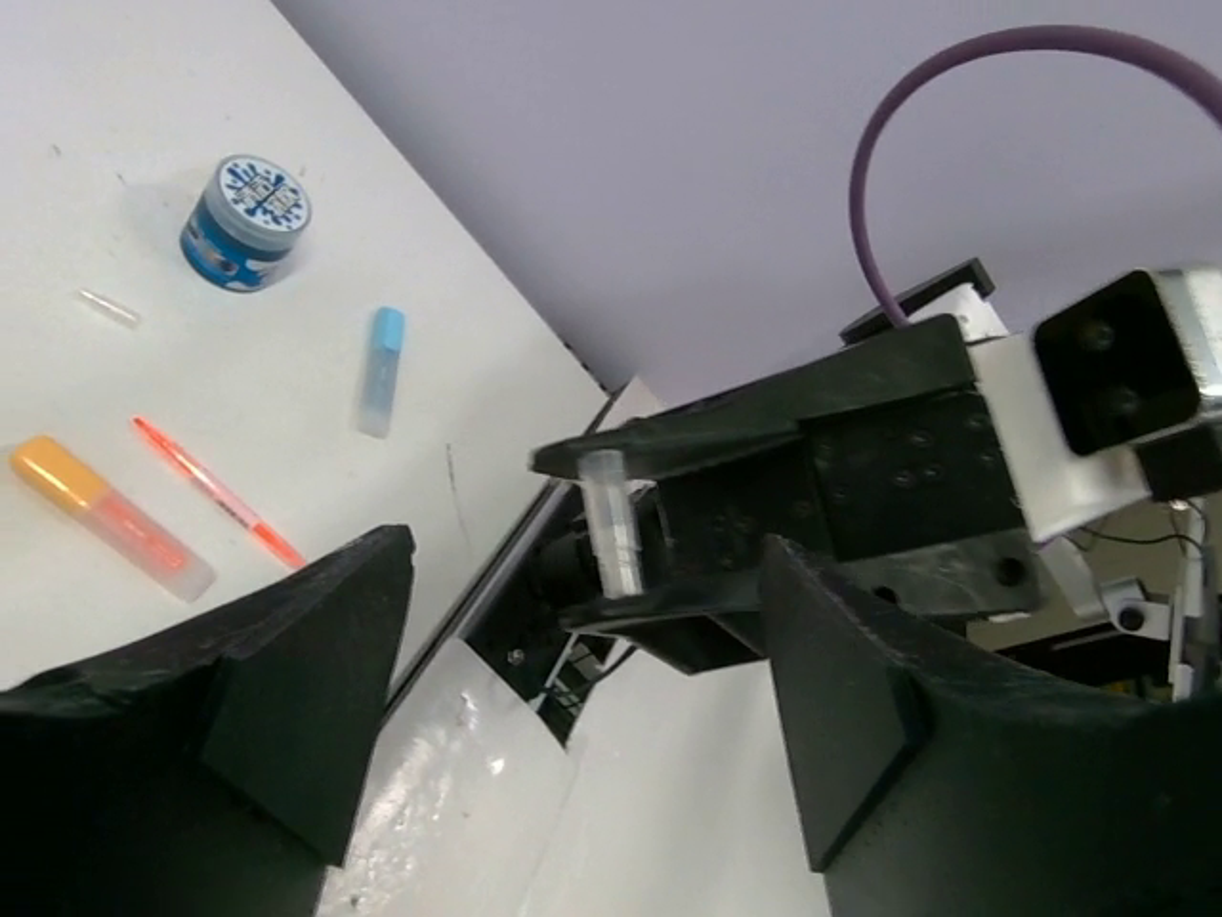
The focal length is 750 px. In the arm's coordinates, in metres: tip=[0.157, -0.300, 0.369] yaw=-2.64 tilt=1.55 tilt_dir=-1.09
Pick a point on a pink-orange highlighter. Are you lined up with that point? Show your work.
Pink-orange highlighter: pixel (41, 459)
Going straight down, the gripper lands at: (97, 828)
Offset right in the image ≈ -0.096 m
Offset up in the image ≈ 0.160 m
Image right, in the arm's axes = (cos(yaw), sin(yaw)) = (cos(-2.64), sin(-2.64)) = (-0.877, -0.481)
Image up, in the arm's axes = (-sin(yaw), cos(yaw)) = (0.481, -0.877)
Move = offset right × image right + offset up × image up = -0.096 × (-0.877, -0.481) + 0.160 × (0.481, -0.877) = (0.161, -0.094) m
Goal = tip + move = (0.157, -0.300) + (0.161, -0.094) = (0.318, -0.394) m
Distance to move = √(0.161² + (-0.094)²) = 0.186 m
Lined up (within 0.02 m)? 0.186 ≥ 0.02, so no
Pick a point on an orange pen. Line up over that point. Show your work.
Orange pen: pixel (163, 444)
Going straight down, the gripper lands at: (97, 828)
Offset right in the image ≈ -0.047 m (measured in the arm's xy plane; from this camera angle, the point appears right of the landing spot)
Offset up in the image ≈ 0.206 m
Image right, in the arm's axes = (cos(yaw), sin(yaw)) = (cos(-2.64), sin(-2.64)) = (-0.877, -0.481)
Image up, in the arm's axes = (-sin(yaw), cos(yaw)) = (0.481, -0.877)
Move = offset right × image right + offset up × image up = -0.047 × (-0.877, -0.481) + 0.206 × (0.481, -0.877) = (0.140, -0.158) m
Goal = tip + move = (0.157, -0.300) + (0.140, -0.158) = (0.297, -0.458) m
Distance to move = √(0.140² + (-0.158)²) = 0.211 m
Lined up to begin with (within 0.02 m)? 0.211 ≥ 0.02, so no
